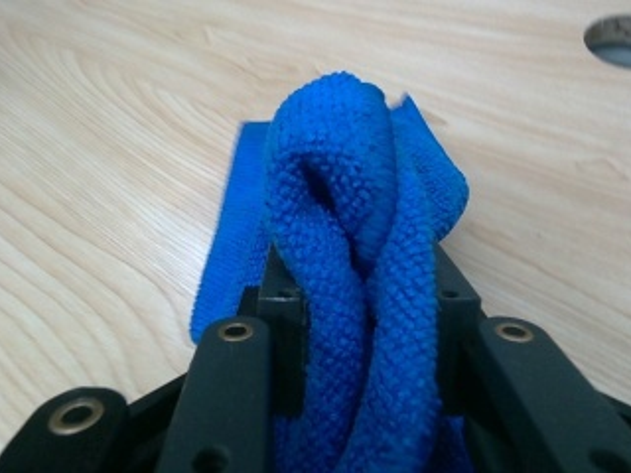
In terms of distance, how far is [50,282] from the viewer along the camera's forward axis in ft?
0.660

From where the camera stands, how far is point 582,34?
0.243 metres

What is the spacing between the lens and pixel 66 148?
25.1cm

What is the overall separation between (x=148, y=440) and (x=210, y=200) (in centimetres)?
16.1

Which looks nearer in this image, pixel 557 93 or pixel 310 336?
pixel 310 336

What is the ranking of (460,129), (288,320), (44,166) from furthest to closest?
(44,166), (460,129), (288,320)

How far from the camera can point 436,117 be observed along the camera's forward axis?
22.4 centimetres

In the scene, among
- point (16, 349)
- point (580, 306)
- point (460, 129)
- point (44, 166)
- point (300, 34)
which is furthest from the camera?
point (300, 34)

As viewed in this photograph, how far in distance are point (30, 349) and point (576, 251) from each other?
0.769 feet

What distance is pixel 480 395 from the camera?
0.225 ft

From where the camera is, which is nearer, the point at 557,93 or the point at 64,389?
the point at 64,389

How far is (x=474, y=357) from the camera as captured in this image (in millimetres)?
71

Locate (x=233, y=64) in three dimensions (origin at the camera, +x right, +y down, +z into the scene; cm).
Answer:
(-5.2, -11.0, 27.2)

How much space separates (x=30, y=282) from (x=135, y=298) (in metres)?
0.057

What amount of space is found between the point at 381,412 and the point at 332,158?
0.047 m

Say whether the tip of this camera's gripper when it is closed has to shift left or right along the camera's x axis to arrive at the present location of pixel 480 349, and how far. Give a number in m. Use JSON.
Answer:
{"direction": "right", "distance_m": 0.018}

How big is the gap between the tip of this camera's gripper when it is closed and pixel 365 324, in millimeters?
29

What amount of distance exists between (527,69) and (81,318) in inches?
10.17

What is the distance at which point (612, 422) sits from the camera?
5.1 cm

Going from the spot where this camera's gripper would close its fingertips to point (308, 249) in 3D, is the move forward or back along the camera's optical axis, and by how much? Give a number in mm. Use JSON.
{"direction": "back", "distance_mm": 28}

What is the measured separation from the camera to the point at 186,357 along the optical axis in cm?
17.2

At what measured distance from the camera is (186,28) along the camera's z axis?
302mm

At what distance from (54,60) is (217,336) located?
12.72 inches

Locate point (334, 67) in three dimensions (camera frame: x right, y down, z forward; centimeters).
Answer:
(1.1, -10.1, 25.6)

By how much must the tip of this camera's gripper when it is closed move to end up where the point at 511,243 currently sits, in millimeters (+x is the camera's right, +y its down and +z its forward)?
(74, -4, 68)

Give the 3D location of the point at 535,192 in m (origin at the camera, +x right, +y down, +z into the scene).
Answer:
(0.099, -0.020, 0.192)

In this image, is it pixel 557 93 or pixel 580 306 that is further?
pixel 557 93
